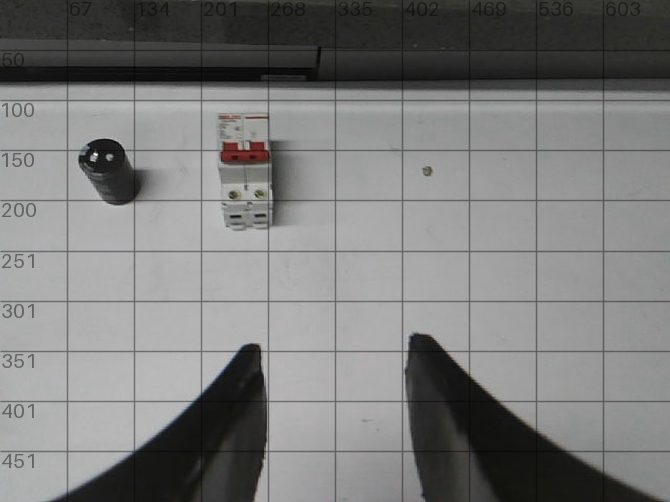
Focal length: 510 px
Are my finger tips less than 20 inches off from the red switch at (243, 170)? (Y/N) Y
